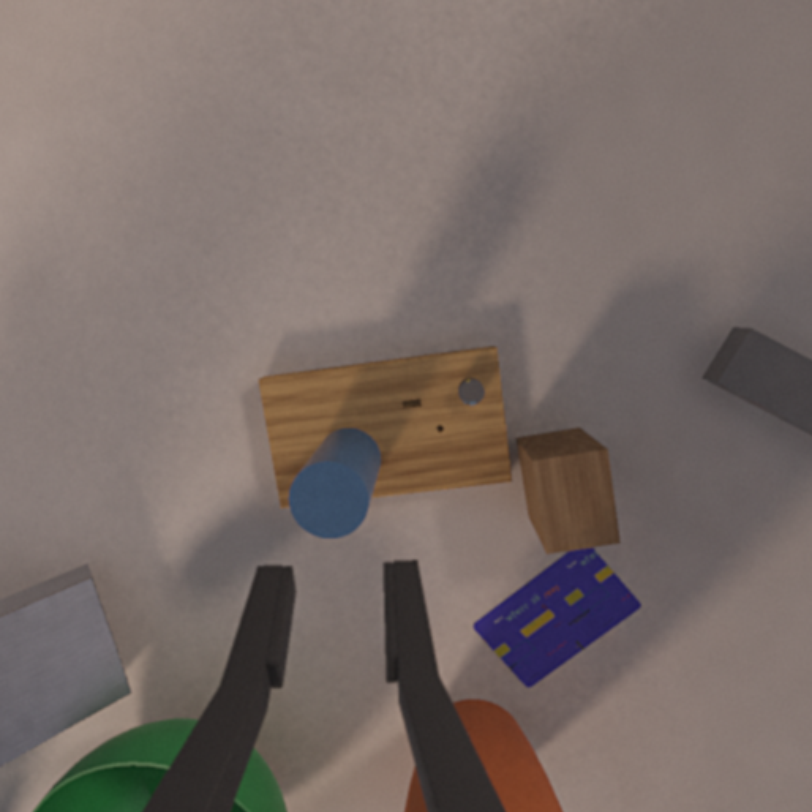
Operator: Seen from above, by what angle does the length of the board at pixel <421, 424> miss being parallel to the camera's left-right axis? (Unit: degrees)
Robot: 8°.
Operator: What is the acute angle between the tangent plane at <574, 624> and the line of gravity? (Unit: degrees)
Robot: 90°.
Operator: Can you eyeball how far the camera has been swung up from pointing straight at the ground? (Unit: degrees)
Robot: 11°.
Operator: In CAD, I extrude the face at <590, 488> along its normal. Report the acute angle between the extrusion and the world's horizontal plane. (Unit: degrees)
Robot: 90°.
